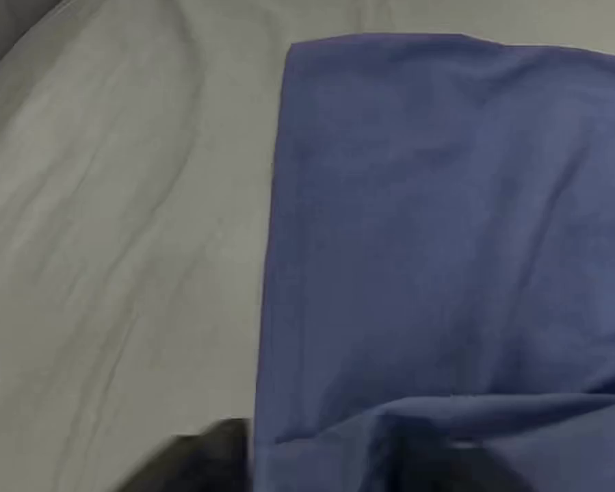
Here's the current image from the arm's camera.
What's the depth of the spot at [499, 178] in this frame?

Roughly 20.3 cm.

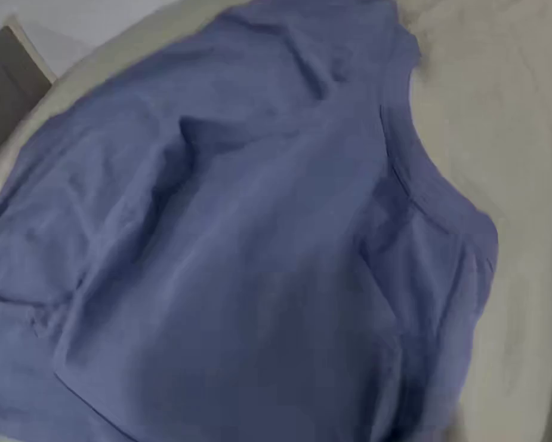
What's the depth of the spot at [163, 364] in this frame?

Roughly 13.5 cm.

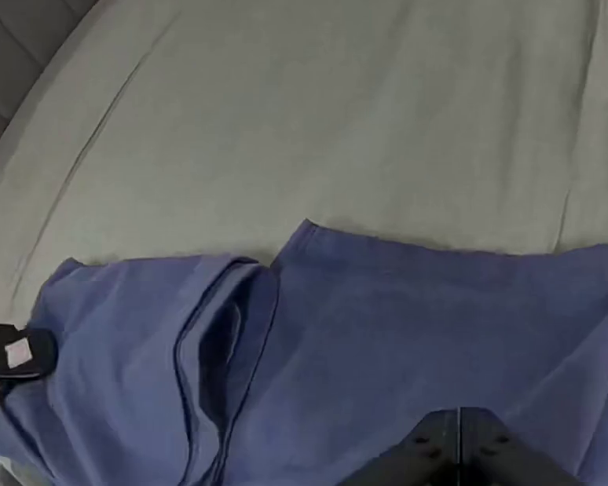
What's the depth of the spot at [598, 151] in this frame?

Roughly 17.2 cm.

